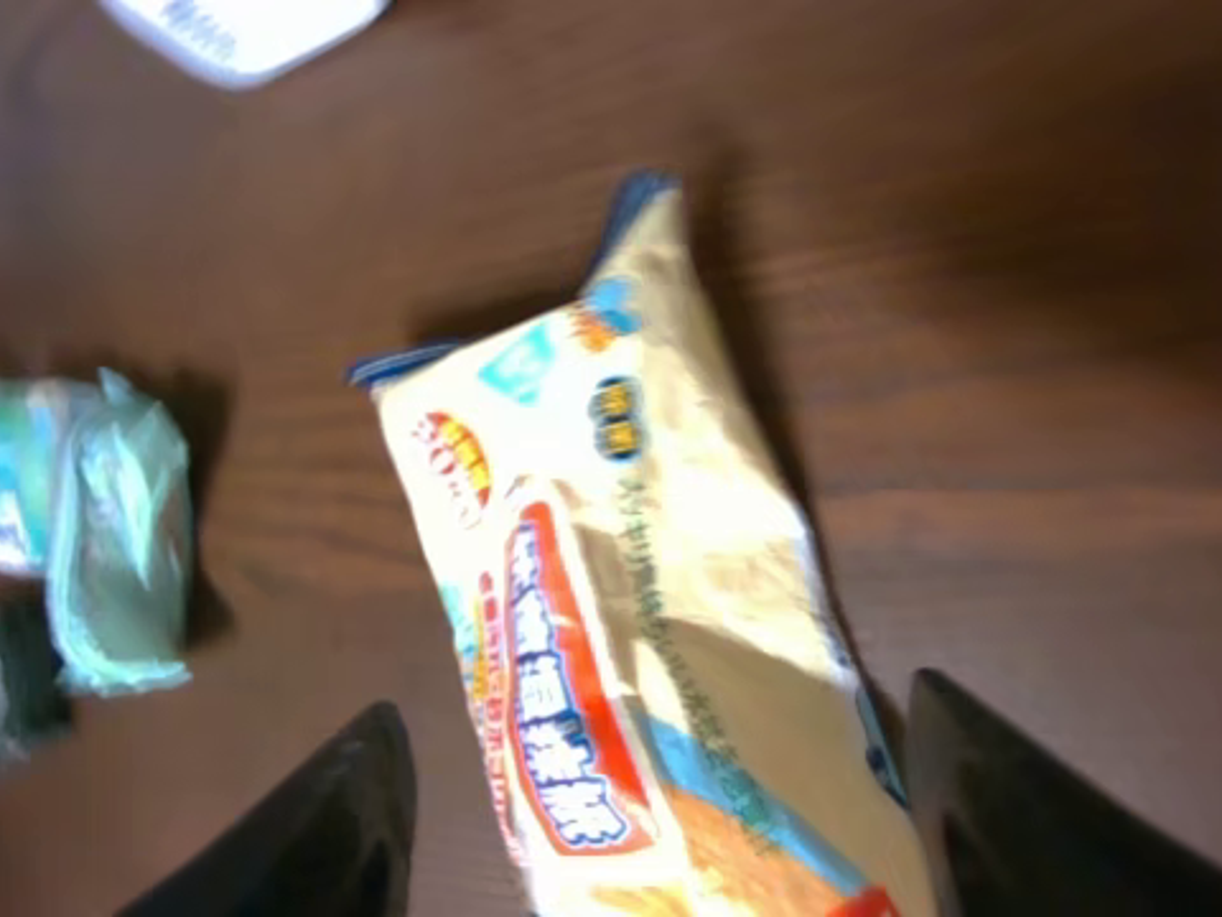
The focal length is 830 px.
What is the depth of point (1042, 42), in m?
0.205
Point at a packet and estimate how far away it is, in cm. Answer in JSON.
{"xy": [696, 788], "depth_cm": 18.0}
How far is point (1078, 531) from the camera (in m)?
0.196
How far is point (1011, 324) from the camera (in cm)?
20.5
